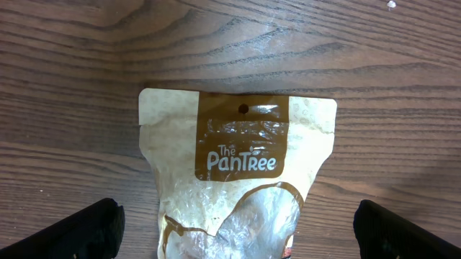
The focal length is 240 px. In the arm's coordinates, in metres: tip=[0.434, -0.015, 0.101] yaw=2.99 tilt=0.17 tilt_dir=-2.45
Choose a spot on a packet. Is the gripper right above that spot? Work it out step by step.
Packet: pixel (235, 148)
Going straight down, the gripper lands at: (217, 140)
Error right in the picture ≈ 0.013 m
Error up in the picture ≈ -0.006 m
Picture right, in the arm's axes = (cos(yaw), sin(yaw)) = (cos(2.99), sin(2.99)) = (-0.989, 0.151)
Picture up, in the arm's axes = (-sin(yaw), cos(yaw)) = (-0.151, -0.989)
Move = error right × picture right + error up × picture up = 0.013 × (-0.989, 0.151) + (-0.006) × (-0.151, -0.989) = (-0.012, 0.008) m
Target = tip + move = (0.434, -0.015) + (-0.012, 0.008) = (0.422, -0.007) m
Distance to move = √((-0.012)² + 0.008²) = 0.014 m
Lined up (within 0.02 m)? 0.014 < 0.02, so yes
